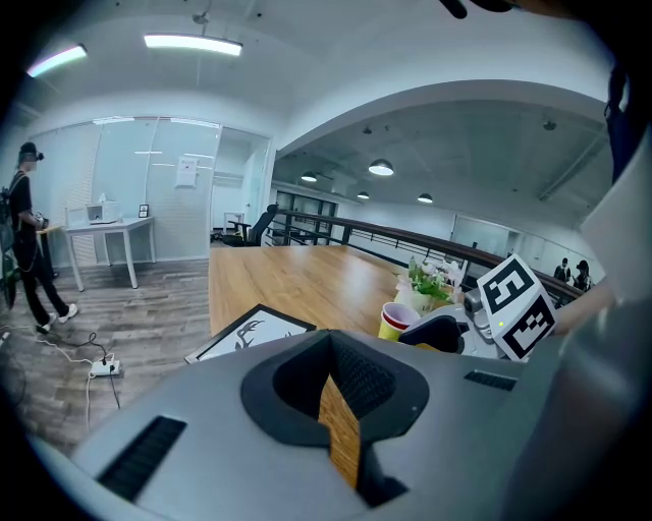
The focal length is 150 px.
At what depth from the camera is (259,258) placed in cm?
67.4

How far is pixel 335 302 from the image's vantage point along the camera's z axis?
1.458ft

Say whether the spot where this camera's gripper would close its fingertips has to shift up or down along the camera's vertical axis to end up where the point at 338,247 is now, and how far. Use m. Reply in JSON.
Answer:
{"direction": "up", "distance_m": 0.131}

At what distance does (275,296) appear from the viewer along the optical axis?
1.382 feet

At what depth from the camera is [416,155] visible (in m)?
3.498

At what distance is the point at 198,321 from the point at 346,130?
184.92 inches

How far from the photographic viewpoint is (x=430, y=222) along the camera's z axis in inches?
208.87

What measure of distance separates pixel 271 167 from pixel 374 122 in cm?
248.3

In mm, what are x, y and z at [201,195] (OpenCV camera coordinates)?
(-2076, -1034, 2042)

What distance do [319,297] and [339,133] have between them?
14.923 feet

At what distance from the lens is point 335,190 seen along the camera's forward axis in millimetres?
5594

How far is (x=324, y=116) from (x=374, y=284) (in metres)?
2.186

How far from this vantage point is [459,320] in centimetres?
16.0

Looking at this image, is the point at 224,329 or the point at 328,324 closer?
the point at 224,329

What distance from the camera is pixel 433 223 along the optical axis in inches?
207.06

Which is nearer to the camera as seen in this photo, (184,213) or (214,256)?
(214,256)

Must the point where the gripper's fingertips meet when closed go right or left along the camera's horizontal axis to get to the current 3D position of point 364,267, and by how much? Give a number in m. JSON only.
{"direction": "right", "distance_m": 0.203}

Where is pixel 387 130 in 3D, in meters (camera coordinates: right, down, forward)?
(1.453, -2.995, 2.851)

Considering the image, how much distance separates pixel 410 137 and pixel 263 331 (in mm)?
4545

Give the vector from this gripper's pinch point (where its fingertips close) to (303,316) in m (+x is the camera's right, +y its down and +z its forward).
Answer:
(-0.064, 0.093, 0.250)

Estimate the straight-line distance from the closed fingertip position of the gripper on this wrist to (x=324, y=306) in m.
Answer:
0.319

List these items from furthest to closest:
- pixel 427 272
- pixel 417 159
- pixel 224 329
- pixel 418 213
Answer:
pixel 418 213 → pixel 417 159 → pixel 427 272 → pixel 224 329

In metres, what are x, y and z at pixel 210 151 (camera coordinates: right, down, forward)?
(-1.915, -1.776, 1.879)

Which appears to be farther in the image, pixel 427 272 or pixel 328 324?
pixel 427 272

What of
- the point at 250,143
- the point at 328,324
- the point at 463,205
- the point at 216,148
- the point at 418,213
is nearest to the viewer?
the point at 328,324

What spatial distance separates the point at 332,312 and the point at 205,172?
2.988 metres

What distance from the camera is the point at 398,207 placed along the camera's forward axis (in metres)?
5.811
